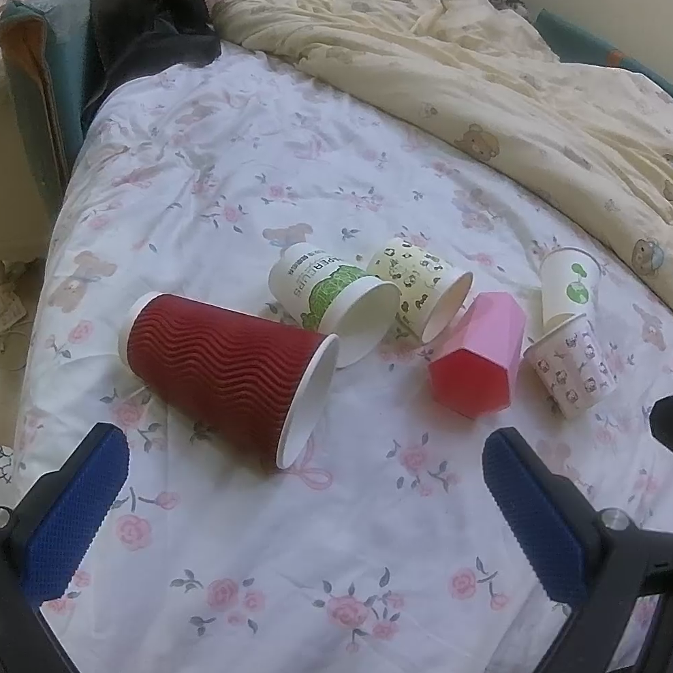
the red ribbed cup at (251, 377) measured length: 5.4 in
viewer distance to the yellow-patterned cup at (432, 285): 12.1 in
the red ribbed cup at (251, 377) width estimate: 2.8 in
the red ribbed cup at (251, 377) depth value: 8.7 in
